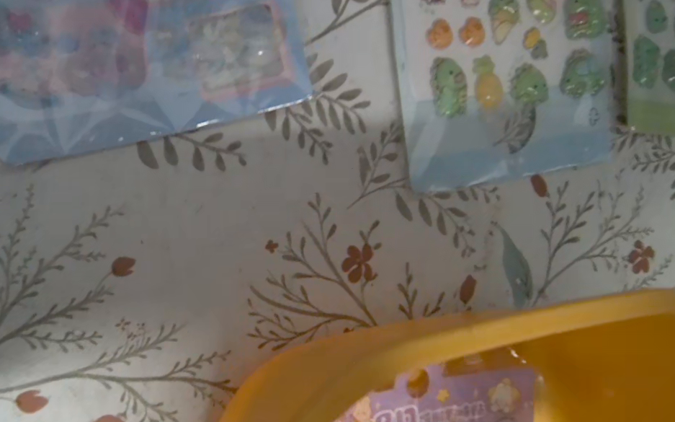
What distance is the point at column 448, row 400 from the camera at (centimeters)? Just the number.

17.7

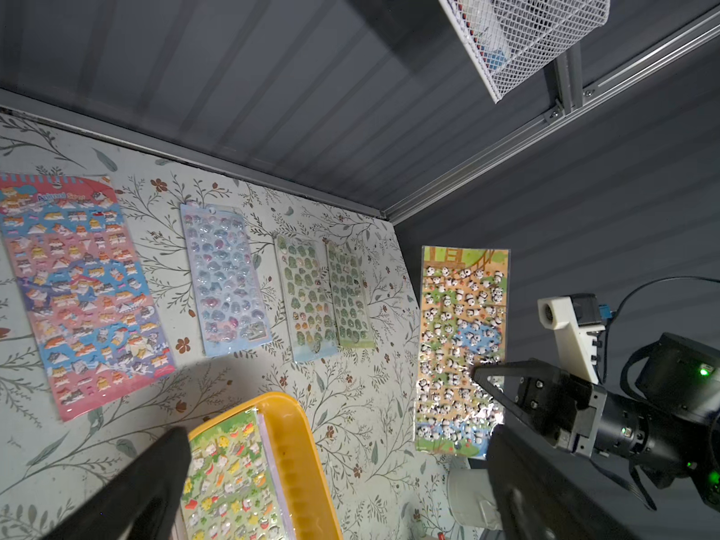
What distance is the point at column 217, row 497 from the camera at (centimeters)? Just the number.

28.3

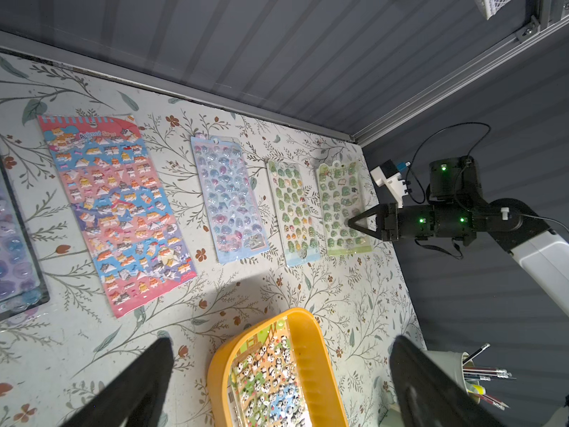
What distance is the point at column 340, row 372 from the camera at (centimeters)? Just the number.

43.9

